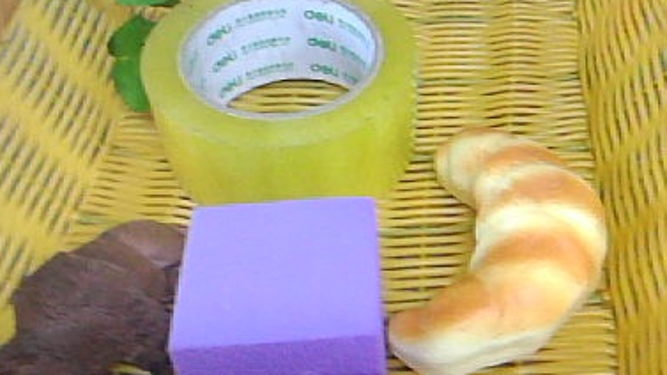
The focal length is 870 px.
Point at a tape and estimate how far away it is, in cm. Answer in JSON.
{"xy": [259, 30], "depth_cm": 38.1}
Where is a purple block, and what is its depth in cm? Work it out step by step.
Pixel: (278, 349)
Edge pixels: (173, 326), (383, 319)
Span in pixels = √((383 − 173)² + (326 − 319)²) = 210 px
Actual span ≈ 6.0 cm
Depth = focal length × actual span ÷ span in pixels = 870 × 6.0 ÷ 210 = 24.9 cm
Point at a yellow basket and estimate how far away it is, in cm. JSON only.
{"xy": [588, 48], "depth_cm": 40.9}
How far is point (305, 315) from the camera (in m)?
0.249
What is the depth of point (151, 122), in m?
0.390
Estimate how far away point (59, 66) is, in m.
0.358
